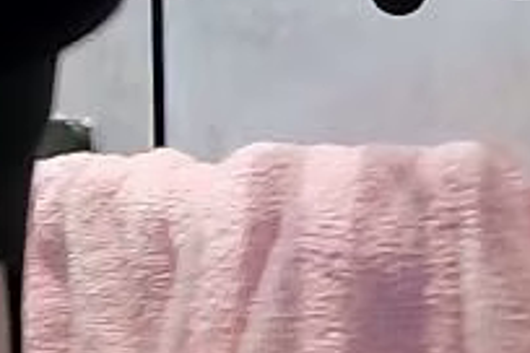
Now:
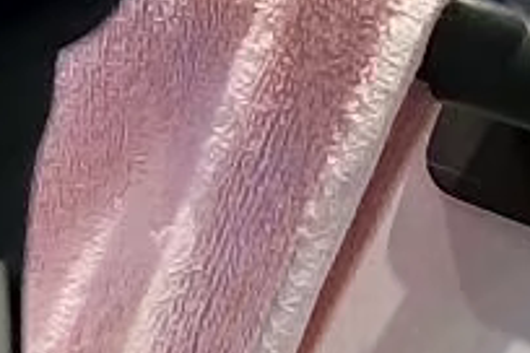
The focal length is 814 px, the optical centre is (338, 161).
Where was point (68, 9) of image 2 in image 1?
on the gripper
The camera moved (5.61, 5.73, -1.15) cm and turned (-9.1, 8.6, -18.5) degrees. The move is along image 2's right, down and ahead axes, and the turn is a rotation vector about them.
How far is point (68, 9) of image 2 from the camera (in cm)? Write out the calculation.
In image 1: it moves with the camera, so can't triangulate
Depth by eye ≈ 6.0 cm
